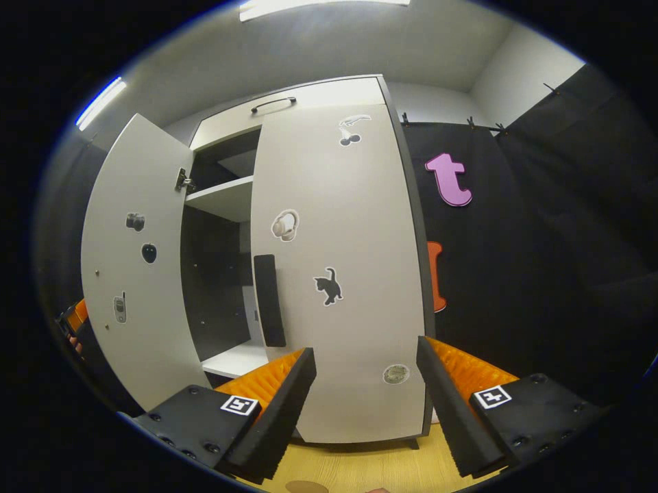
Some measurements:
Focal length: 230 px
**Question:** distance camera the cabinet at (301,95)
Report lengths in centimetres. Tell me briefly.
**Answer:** From where the picture was taken, the cabinet at (301,95) is about 41.9 centimetres away.

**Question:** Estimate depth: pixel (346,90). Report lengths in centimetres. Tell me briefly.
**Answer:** The distance from the camera to pixel (346,90) is 39.3 centimetres.

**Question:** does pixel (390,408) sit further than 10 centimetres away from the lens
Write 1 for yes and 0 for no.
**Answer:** 1

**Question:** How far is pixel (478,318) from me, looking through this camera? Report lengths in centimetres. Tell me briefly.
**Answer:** The depth of pixel (478,318) is 69.3 centimetres.

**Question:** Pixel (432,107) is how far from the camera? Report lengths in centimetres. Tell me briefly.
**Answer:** Seen from the camera, pixel (432,107) lies at a depth of 134.4 centimetres.

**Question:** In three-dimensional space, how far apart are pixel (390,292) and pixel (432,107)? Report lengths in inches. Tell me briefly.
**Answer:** The estimated distance from pixel (432,107) to pixel (390,292) is 75.0 inches.

